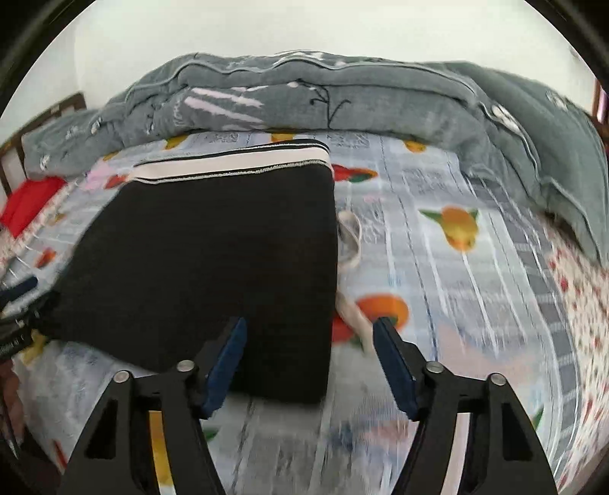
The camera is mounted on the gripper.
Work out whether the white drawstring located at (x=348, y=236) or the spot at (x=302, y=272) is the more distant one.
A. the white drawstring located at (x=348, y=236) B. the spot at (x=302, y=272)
A
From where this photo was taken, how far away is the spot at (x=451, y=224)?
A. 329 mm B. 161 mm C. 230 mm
C
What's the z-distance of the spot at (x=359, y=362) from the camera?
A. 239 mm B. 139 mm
B
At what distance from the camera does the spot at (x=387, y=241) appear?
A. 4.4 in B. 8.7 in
B
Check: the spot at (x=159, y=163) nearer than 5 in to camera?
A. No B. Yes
A
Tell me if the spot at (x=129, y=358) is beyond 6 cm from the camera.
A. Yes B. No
A
